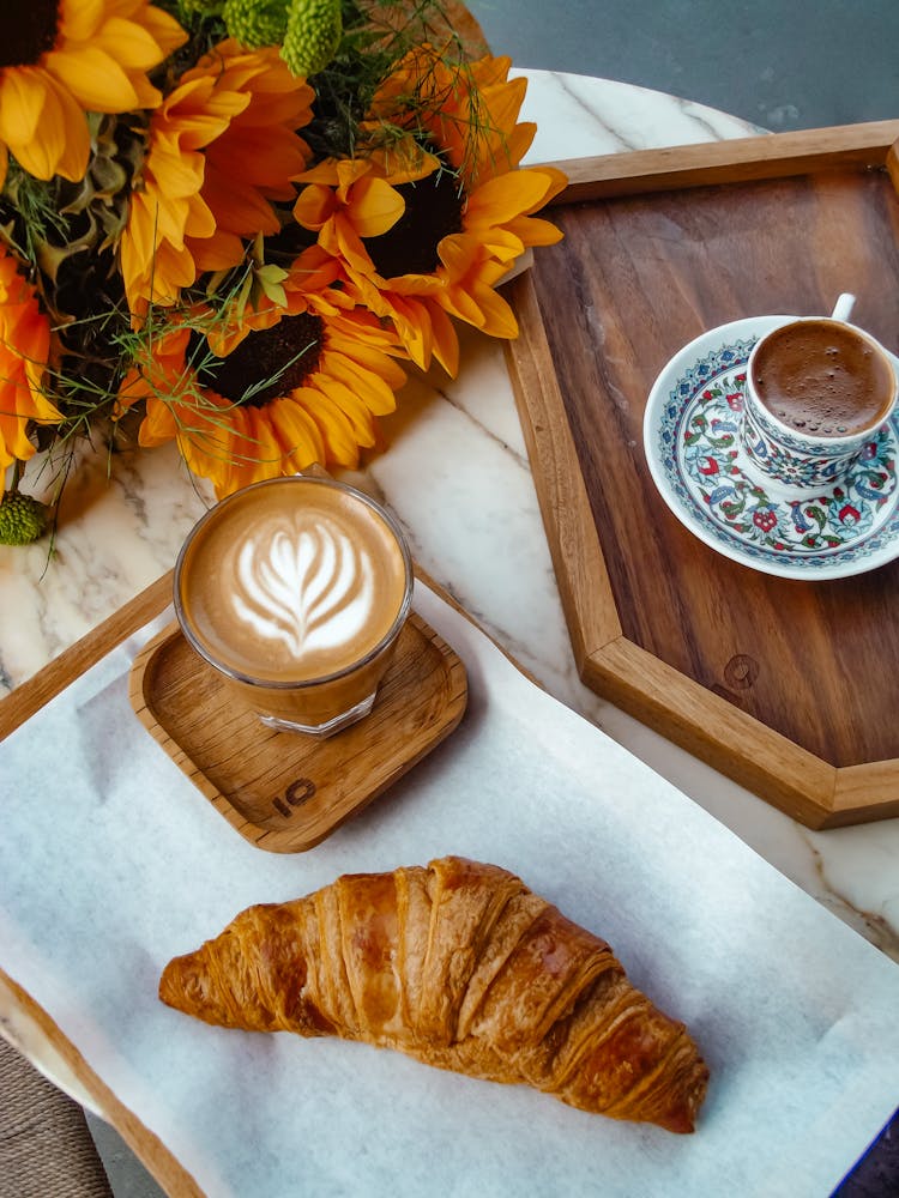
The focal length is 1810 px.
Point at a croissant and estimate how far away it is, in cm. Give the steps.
Location: (452, 986)
Edge pixels: (169, 962), (692, 1044)
Size in pixels = sqrt((692 - 169)^2 + (1044 - 962)^2) = 529 px
Real size ≈ 16.1 cm
Depth = focal length * real size / size in pixels = 1810 * 16.1 / 529 = 55.1 cm
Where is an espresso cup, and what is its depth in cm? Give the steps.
Location: (295, 599)
Edge pixels: (271, 479), (326, 733)
Size in pixels = sqrt((326 - 271)^2 + (733 - 479)^2) = 260 px
Real size ≈ 8.2 cm
Depth = focal length * real size / size in pixels = 1810 * 8.2 / 260 = 57.1 cm
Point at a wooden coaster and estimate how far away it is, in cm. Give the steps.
Location: (295, 763)
Edge pixels: (161, 744), (458, 722)
Size in pixels = sqrt((458 - 161)^2 + (744 - 722)^2) = 298 px
Real size ≈ 9.8 cm
Depth = focal length * real size / size in pixels = 1810 * 9.8 / 298 = 59.5 cm
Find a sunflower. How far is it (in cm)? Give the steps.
Location: (435, 204)
Edge pixels: (409, 355), (462, 67)
Size in pixels = sqrt((462 - 409)^2 + (355 - 67)^2) = 293 px
Real size ≈ 9.6 cm
Depth = focal length * real size / size in pixels = 1810 * 9.6 / 293 = 59.3 cm
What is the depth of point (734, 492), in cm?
63.5
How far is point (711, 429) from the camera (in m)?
0.65
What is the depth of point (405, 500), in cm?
65.4
